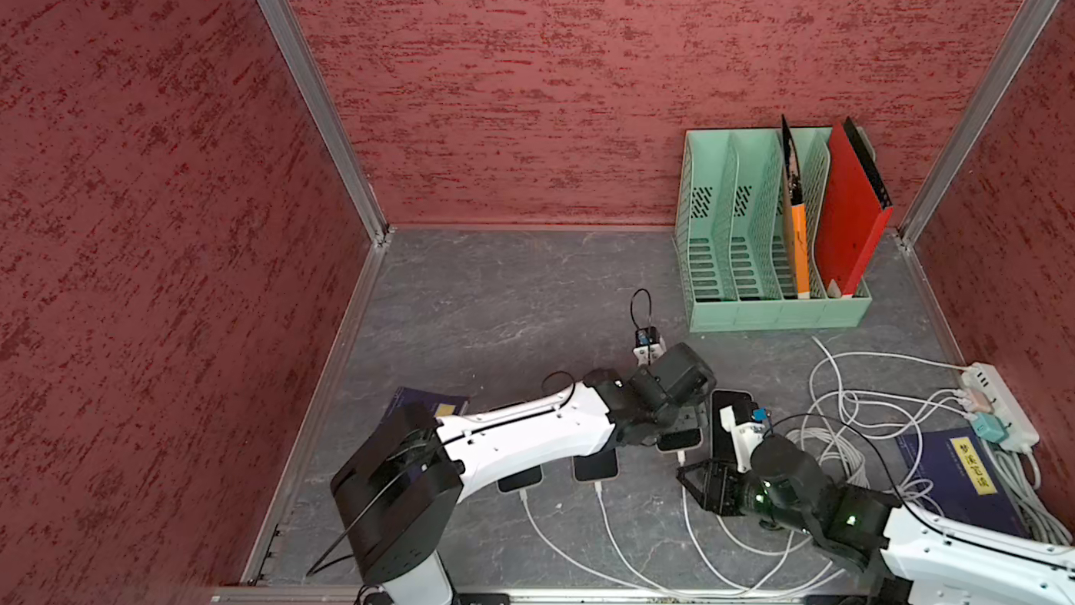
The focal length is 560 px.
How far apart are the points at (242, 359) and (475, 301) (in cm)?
39.9
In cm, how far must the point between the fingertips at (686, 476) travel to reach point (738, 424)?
12.1
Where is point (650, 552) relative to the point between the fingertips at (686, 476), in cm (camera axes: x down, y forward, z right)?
11.6, 1.1, -5.1
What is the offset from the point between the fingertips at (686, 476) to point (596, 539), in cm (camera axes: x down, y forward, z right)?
10.2, 2.2, -13.1
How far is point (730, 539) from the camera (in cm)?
82.1
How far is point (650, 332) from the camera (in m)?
0.768
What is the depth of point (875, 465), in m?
0.917
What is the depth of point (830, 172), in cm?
98.2
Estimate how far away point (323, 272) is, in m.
1.060
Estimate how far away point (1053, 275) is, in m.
0.875
